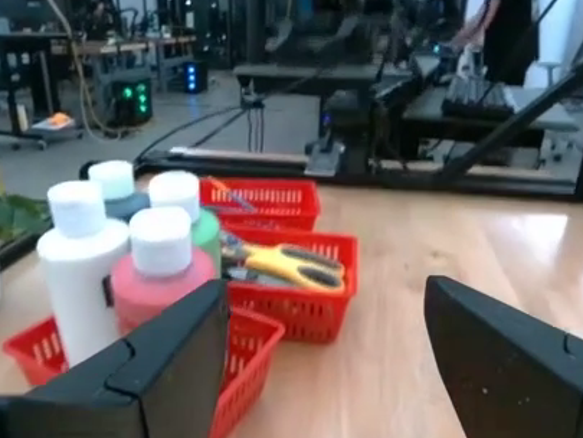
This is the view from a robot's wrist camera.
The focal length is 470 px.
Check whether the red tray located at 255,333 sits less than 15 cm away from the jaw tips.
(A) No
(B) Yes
A
